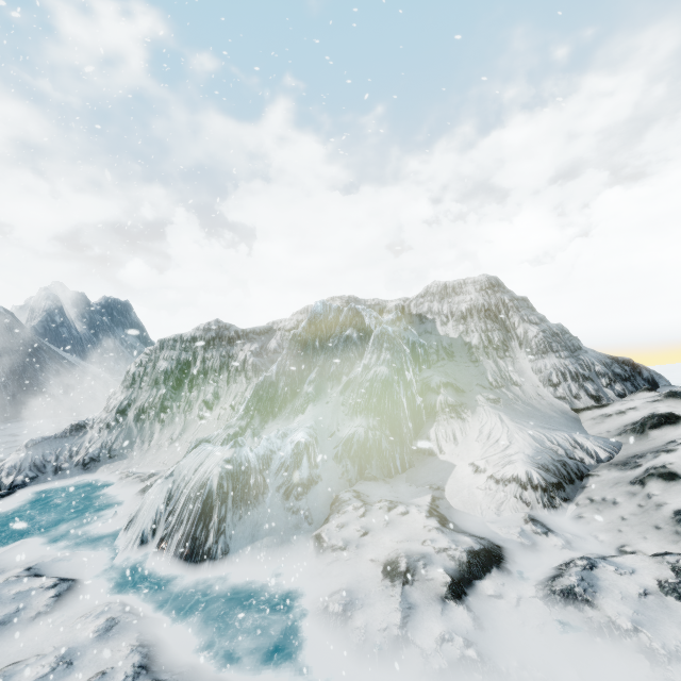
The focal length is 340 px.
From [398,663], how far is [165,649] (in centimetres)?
270

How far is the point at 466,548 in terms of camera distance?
475 cm

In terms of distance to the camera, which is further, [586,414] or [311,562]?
[586,414]

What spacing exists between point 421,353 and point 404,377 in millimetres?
1977

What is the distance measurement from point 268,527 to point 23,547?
5.16 metres

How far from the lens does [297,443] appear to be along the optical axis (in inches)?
306

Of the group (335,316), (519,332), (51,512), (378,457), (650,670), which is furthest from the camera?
(335,316)

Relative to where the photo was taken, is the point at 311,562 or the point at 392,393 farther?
the point at 392,393

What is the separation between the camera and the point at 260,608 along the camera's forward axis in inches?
187

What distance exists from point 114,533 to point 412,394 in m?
7.84

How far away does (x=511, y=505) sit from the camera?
612 cm

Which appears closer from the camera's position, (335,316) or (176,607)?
(176,607)

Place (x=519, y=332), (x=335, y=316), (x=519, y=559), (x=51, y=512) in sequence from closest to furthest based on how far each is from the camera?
(x=519, y=559) → (x=51, y=512) → (x=519, y=332) → (x=335, y=316)

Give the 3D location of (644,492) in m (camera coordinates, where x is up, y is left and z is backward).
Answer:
(-2.43, -4.86, -5.45)

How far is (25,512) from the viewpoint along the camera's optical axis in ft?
29.4

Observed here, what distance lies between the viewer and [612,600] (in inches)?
150

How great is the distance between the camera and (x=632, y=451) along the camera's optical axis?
6922 millimetres

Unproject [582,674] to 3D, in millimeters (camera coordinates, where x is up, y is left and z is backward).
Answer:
(-3222, -2338, -3289)

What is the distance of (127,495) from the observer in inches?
357

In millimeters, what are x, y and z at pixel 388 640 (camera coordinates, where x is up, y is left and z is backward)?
(-3299, -533, -3750)

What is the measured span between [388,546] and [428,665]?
1.77m

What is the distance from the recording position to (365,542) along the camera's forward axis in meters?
5.43

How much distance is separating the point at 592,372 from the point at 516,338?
2.38 metres
